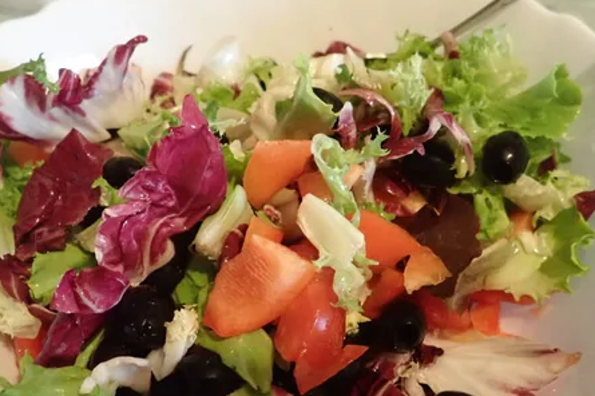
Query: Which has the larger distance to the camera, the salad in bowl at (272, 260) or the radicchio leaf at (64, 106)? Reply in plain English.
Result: Probably the radicchio leaf.
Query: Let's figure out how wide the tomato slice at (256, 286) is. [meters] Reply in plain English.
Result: About 0.026 m across.
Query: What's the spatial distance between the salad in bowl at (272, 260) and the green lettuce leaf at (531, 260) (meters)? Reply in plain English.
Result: About 0.110 m apart.
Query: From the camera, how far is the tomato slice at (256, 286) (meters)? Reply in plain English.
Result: Close to 0.411 m.
